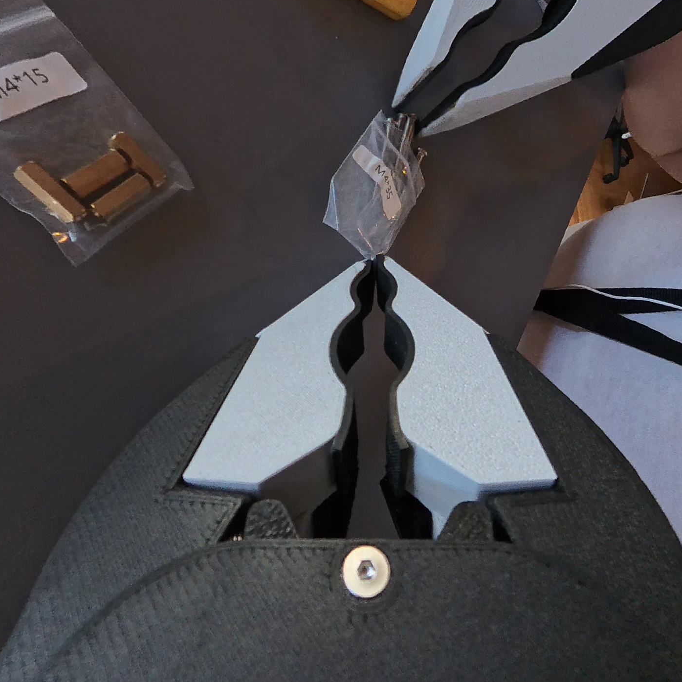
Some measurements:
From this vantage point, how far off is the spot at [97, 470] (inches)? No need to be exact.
4 in

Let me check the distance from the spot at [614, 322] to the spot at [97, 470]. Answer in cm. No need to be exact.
24 cm

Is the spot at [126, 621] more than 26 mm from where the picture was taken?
Yes

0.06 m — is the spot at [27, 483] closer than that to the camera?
No

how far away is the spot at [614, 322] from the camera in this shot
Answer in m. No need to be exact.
0.21 m

